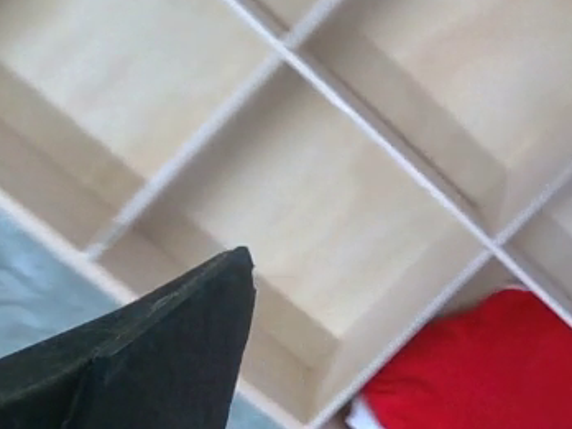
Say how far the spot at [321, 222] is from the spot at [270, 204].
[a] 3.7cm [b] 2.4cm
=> b
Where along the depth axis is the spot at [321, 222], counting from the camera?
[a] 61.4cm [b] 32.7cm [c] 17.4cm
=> b
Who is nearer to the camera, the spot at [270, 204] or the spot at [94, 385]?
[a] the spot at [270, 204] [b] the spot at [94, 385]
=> b
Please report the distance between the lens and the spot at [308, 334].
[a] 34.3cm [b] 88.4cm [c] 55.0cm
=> a
